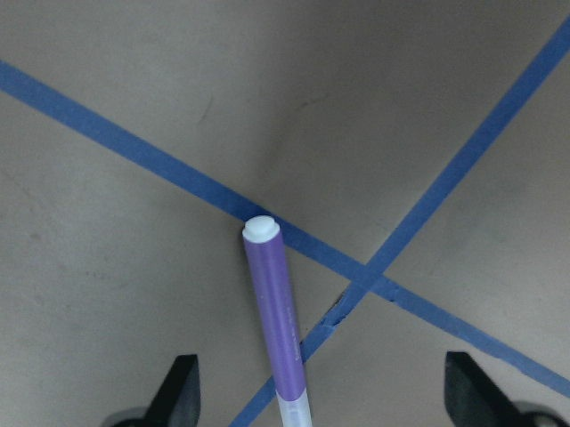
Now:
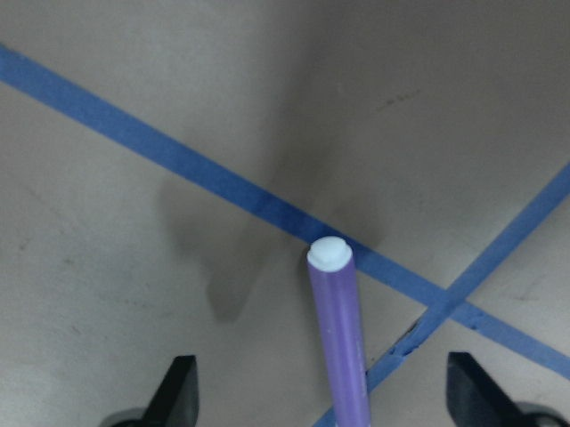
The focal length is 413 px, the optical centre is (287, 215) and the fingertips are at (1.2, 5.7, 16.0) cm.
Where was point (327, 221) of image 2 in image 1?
[259, 203]
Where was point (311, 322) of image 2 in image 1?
[250, 294]
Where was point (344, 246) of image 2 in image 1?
[273, 223]
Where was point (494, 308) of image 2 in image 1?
[408, 282]
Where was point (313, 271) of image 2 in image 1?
[247, 244]
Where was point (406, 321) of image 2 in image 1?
[333, 293]
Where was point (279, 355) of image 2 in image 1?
[223, 324]
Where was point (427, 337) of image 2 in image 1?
[353, 308]
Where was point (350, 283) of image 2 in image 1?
[279, 255]
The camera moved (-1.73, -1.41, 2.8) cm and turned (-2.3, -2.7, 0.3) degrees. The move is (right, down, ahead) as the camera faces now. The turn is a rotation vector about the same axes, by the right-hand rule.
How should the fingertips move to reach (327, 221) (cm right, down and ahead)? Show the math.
Match in image 1: (259, 203)
Lens distortion: small
Without the rotation = (259, 203) rotated by (2.3, 2.7, -0.3) degrees = (278, 187)
Shift in x = 278 − 327 = -49 px
Pixels from centre = 278 − 287 = -9 px
Depth = (focal length × move right − pixels from centre × move ahead) / shift = (413 × (-1.73) − (-9) × 2.8) / (-49) = (-714.49 − (-25.2)) / (-49) = -689.29 / (-49) = 14.1 cm
Right of the camera = (x − centre x) × depth / focal length = (327 − 287) × 14.1 / 413 = 1.4 cm
Down from the camera = (y − centre y) × depth / focal length = (221 − 215) × 14.1 / 413 = 0.2 cm
Offset = (right, down, depth) − fingertips = (1.4, 0.2, 14.1) − (1.2, 5.7, 16.0) = (0.2, -5.5, -1.9) cm
Between the fingers? no
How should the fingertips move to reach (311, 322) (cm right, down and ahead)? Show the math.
Match in image 1: (250, 294)
Lens distortion: small
Without the rotation = (250, 294) rotated by (2.3, 2.7, -0.3) degrees = (270, 277)
Shift in y = 277 − 322 = -45 px
Pixels from centre = 277 − 215 = 62 px
Depth = (focal length × move down − pixels from centre × move ahead) / shift = (413 × (-1.41) − 62 × 2.8) / (-45) = (-582.33 − 173.6) / (-45) = -755.93 / (-45) = 16.8 cm
Right of the camera = (x − centre x) × depth / focal length = (311 − 287) × 16.8 / 413 = 1.0 cm
Down from the camera = (y − centre y) × depth / focal length = (322 − 215) × 16.8 / 413 = 4.4 cm
Offset = (right, down, depth) − fingertips = (1.0, 4.4, 16.8) − (1.2, 5.7, 16.0) = (-0.2, -1.3, 0.8) cm
Between the fingers? maybe
